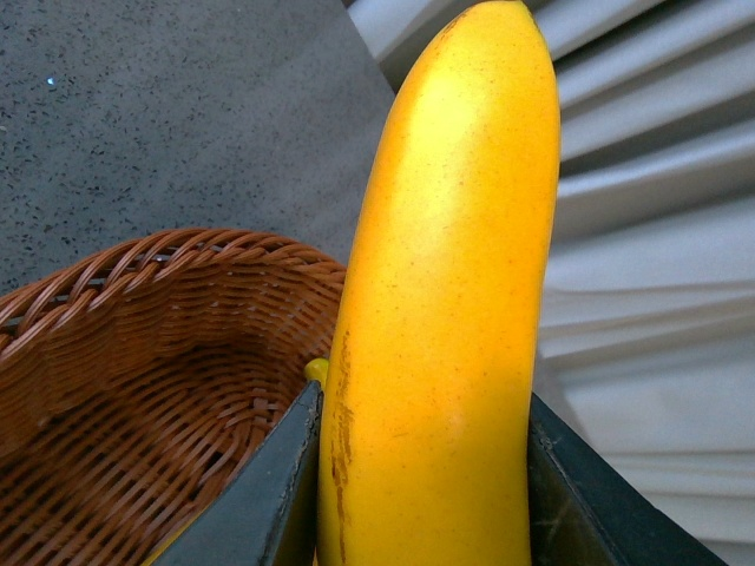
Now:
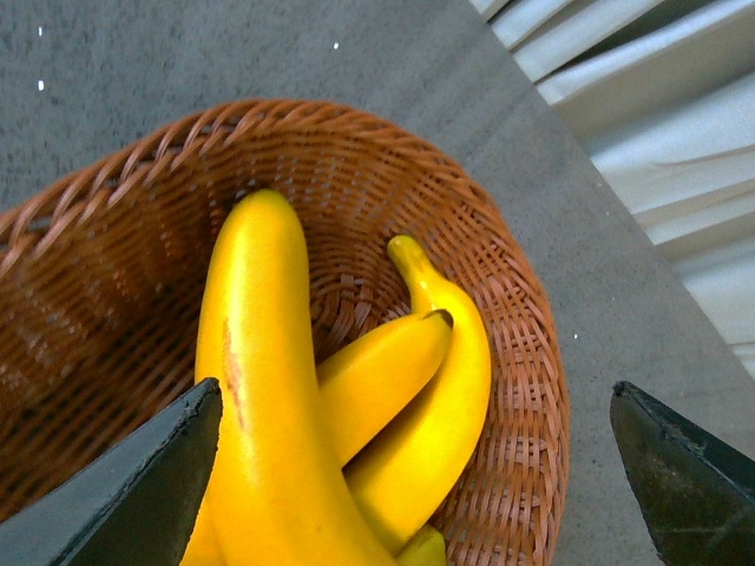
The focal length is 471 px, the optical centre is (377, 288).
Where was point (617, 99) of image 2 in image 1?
hidden
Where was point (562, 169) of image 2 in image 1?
hidden
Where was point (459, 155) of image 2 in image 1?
hidden
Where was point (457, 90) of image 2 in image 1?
hidden
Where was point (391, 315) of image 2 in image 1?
hidden
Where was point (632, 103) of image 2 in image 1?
hidden
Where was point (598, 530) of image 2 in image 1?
out of view
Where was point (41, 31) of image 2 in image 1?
out of view
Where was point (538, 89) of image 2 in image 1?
hidden
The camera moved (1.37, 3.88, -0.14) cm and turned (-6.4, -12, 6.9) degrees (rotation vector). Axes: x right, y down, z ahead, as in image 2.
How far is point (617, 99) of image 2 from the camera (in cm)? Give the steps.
In image 1: hidden, so can't triangulate
Estimated depth ≈ 44.4 cm
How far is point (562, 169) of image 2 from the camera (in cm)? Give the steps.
In image 1: hidden, so can't triangulate
Estimated depth ≈ 44.0 cm
